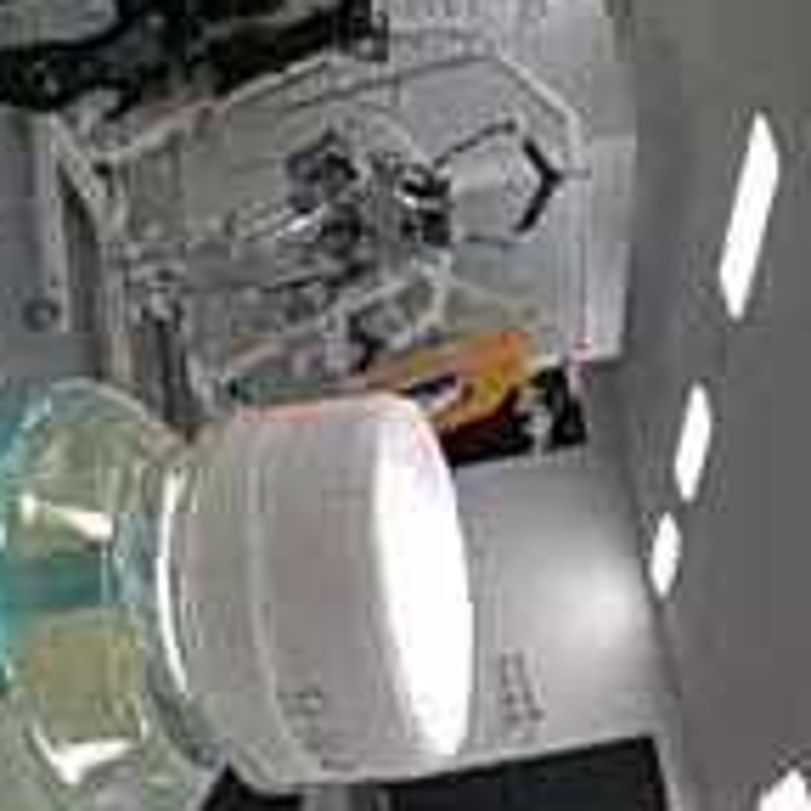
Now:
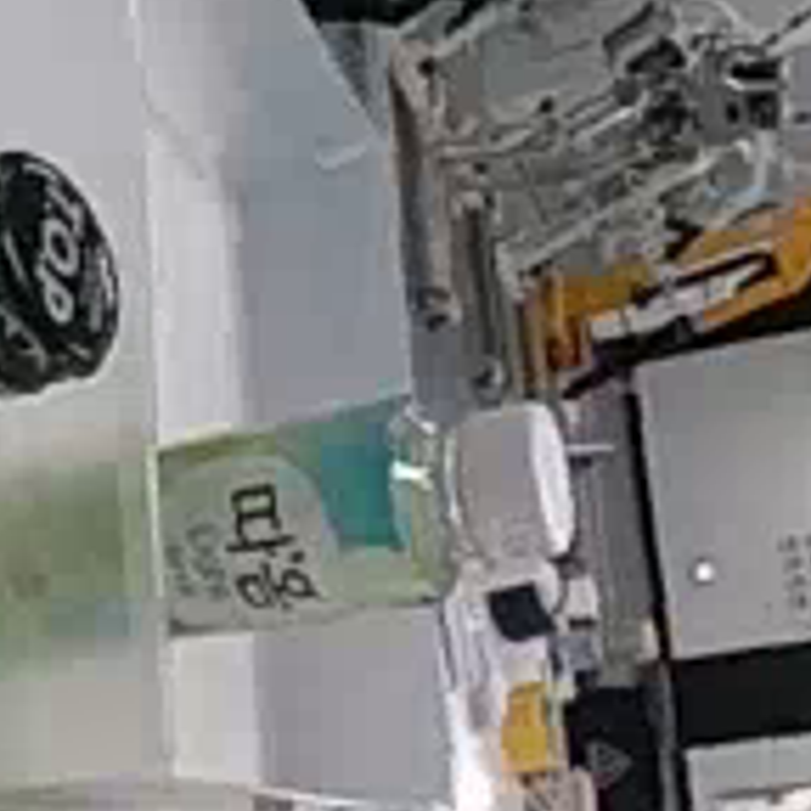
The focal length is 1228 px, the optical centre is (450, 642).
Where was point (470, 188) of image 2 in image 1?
[153, 293]
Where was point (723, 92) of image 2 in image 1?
[397, 208]
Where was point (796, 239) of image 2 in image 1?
[485, 361]
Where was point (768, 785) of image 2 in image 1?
out of view
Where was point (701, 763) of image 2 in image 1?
out of view
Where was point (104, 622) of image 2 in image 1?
out of view
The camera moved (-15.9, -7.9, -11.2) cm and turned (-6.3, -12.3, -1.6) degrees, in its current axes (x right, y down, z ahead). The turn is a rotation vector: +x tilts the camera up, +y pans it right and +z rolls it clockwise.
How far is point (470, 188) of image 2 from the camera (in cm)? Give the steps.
In image 1: (153, 293)
Lens distortion: small
With the camera's turn undone = (153, 293) rotated by (6.3, 12.3, 1.6) degrees = (428, 149)
Disparity in x = 428 - 470 = -42 px
Pixels from centre = 428 - 450 = -22 px
Depth = (focal length × move right - pixels from centre × move ahead) / disparity = (1228 × (-15.9) - (-22) × (-11.2)) / (-42) = (-19525.2 - 246.4) / (-42) = -19771.6 / (-42) = 470.8 cm
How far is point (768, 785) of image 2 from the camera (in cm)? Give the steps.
In image 1: out of view, so can't triangulate
Depth ≈ 827.4 cm
